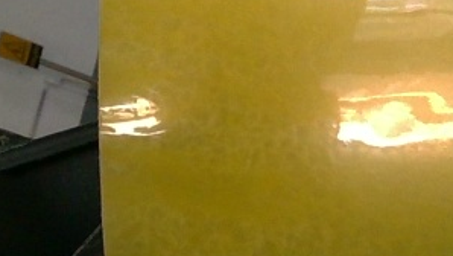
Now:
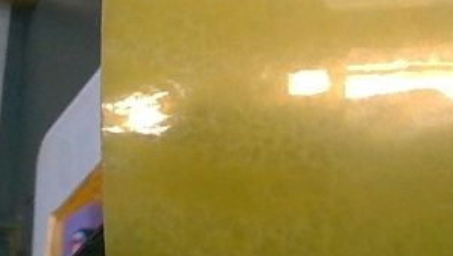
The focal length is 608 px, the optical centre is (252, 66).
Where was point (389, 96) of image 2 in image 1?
moved
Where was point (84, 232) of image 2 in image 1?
hidden
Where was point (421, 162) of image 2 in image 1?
moved
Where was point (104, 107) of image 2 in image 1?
moved
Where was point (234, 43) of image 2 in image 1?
moved
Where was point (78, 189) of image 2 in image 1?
hidden
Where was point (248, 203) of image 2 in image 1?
moved
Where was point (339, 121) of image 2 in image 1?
moved
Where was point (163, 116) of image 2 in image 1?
moved
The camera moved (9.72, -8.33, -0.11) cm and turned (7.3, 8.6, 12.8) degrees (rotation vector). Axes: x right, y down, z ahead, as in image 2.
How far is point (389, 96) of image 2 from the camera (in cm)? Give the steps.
Same point in image 1: it moved, so can't triangulate
Estimated depth ≈ 6.7 cm
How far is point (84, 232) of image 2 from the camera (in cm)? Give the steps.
Same point in image 1: hidden, so can't triangulate
Estimated depth ≈ 55.2 cm
